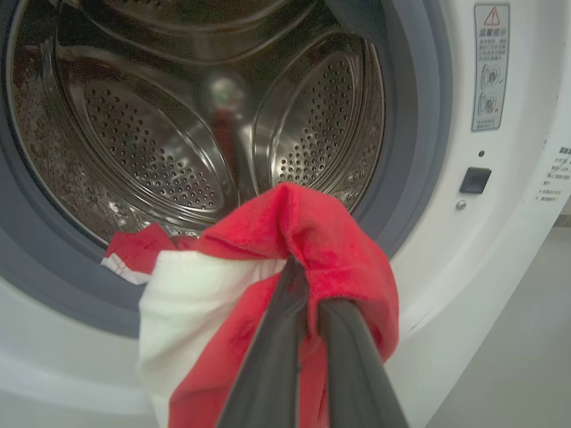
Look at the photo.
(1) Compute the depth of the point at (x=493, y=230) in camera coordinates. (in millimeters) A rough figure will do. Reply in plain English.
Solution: The photo places the point at (x=493, y=230) at a depth of 239 millimetres.
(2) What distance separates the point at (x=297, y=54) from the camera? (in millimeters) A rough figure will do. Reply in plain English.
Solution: The point at (x=297, y=54) sits 445 millimetres from the camera.
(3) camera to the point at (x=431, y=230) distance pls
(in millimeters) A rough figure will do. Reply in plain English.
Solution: In this image, the depth of the point at (x=431, y=230) is roughly 243 millimetres.
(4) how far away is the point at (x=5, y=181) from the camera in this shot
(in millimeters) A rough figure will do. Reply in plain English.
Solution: The point at (x=5, y=181) lies at roughly 201 millimetres from the camera.
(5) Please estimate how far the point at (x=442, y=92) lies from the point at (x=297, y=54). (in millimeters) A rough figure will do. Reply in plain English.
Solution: As the crow flies, the point at (x=442, y=92) to the point at (x=297, y=54) is 322 millimetres.
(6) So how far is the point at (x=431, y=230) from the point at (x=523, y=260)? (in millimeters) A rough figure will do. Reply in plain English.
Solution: Going straight from the point at (x=431, y=230) to the point at (x=523, y=260) covers 105 millimetres.
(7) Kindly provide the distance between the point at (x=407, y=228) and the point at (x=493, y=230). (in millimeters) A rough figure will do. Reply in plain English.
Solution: A straight line from the point at (x=407, y=228) to the point at (x=493, y=230) would be 79 millimetres long.
